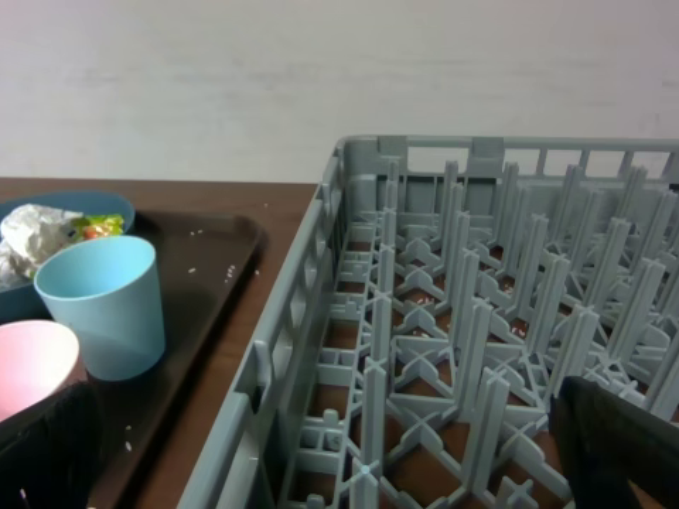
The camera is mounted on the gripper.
### distance camera the rack at pixel (508, 352)
~32.4 centimeters.

### distance camera the cups at pixel (102, 306)
~27.3 centimeters.

### distance camera the spot at (187, 161)
~62.8 centimeters.

